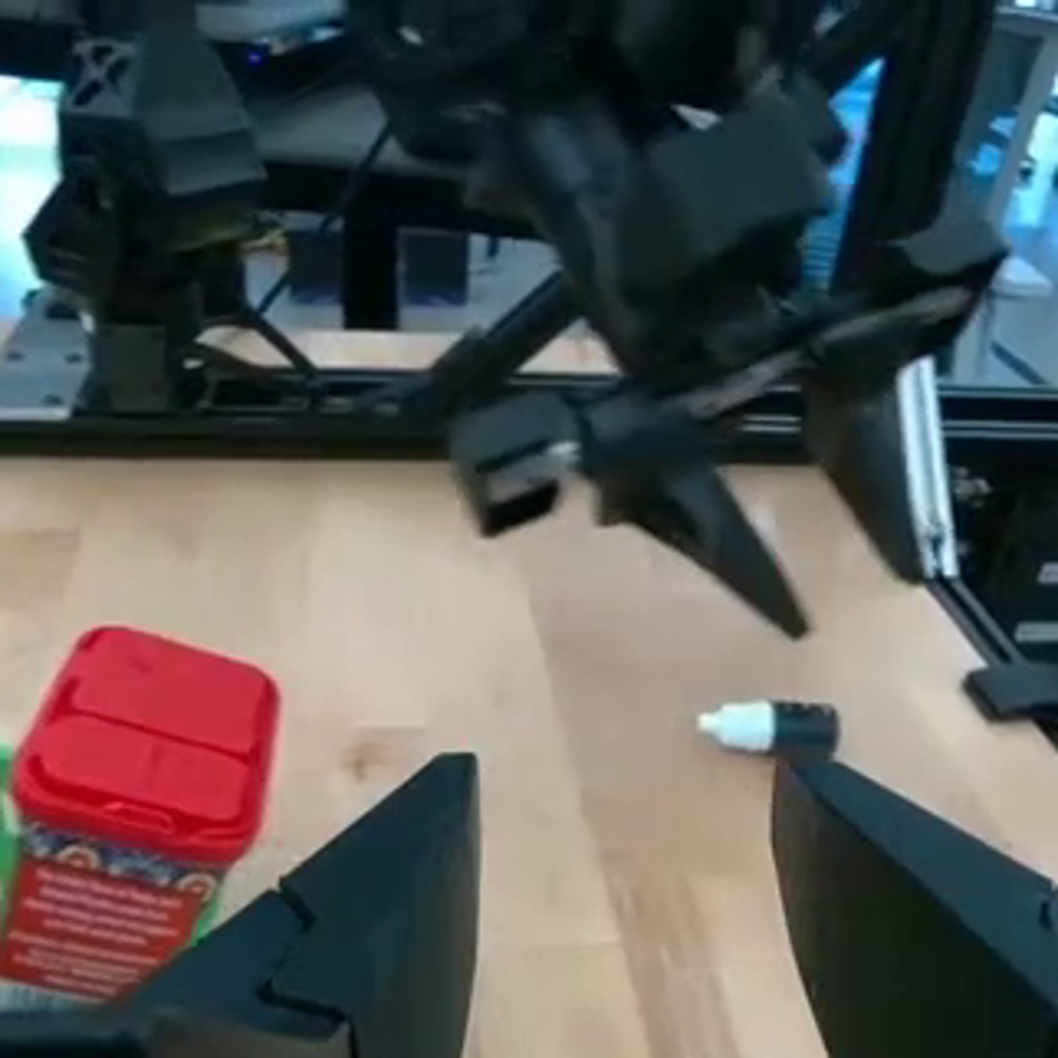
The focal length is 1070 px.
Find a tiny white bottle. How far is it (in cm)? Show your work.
Location: (760, 724)
Endpoints: (701, 729), (839, 729)
Size in pixels = 839 − 701 = 138 px
Physical size ≈ 4.8 cm
Distance = focal length × physical size ÷ size in pixels = 1070 × 4.8 ÷ 138 = 37.2 cm
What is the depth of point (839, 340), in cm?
31.7
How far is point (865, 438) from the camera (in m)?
0.318
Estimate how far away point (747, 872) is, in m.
0.331
